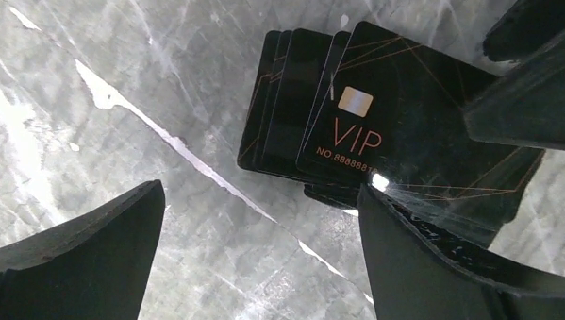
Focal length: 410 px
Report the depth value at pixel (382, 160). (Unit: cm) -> 15.8 cm.
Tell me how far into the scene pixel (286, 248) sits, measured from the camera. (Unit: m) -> 0.179 m.
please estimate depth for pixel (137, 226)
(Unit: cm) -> 12.2 cm.
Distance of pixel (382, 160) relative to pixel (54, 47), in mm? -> 133 mm.
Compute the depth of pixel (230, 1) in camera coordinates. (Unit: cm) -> 14.7 cm.
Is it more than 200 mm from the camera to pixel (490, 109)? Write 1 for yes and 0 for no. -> 0
